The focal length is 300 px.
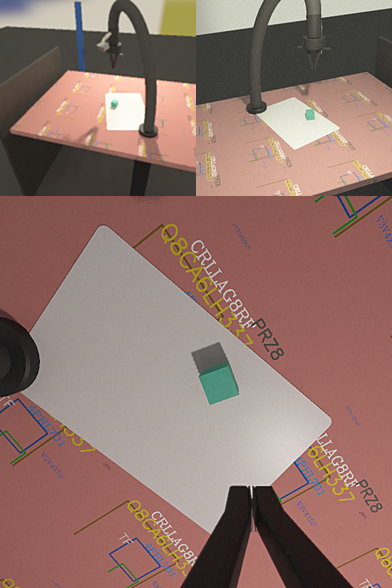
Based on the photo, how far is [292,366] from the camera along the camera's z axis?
33.3cm

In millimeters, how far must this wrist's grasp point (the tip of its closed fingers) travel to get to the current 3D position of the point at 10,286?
357

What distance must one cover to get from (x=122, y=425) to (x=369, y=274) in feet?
1.06

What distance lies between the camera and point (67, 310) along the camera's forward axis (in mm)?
348

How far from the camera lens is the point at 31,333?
360 mm

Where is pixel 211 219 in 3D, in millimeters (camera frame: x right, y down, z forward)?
(16, -176, 308)

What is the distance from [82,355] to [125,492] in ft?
0.59

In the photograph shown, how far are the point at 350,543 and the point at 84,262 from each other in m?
0.46

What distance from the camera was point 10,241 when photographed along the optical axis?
339 mm

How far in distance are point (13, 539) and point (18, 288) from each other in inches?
13.07

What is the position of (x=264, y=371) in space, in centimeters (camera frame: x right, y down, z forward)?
(7.8, -2.3, 33.6)

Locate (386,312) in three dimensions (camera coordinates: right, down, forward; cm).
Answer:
(20.4, -8.5, 30.6)

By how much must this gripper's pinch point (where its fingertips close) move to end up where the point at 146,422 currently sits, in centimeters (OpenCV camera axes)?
(-8.2, -1.0, 24.0)

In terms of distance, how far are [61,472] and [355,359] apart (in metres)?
0.38

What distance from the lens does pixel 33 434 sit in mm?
393

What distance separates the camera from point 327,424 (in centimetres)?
34.1

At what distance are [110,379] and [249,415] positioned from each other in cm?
16.8

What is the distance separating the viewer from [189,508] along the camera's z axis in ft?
1.28

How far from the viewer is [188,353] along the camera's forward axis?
1.123ft

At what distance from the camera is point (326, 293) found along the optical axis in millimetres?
310
